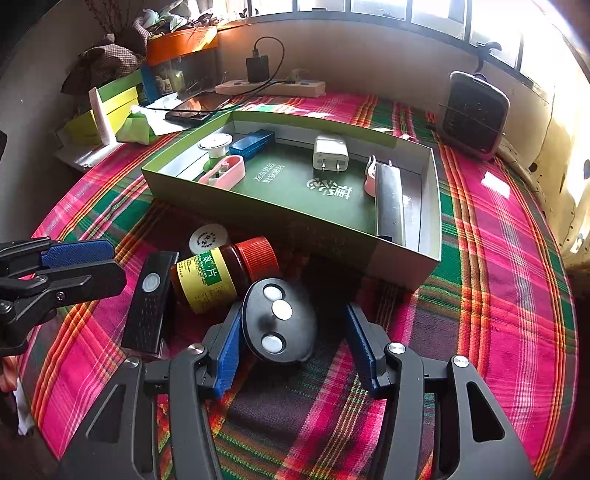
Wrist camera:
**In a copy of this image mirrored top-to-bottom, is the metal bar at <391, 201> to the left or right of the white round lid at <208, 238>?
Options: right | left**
right

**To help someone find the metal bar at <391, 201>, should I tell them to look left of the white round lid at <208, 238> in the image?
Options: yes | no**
no

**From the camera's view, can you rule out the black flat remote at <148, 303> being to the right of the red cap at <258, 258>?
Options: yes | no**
yes

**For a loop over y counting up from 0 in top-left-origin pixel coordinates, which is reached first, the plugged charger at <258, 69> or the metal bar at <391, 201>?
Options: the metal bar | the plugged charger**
the plugged charger

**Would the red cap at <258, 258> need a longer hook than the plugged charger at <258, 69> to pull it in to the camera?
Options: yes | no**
no

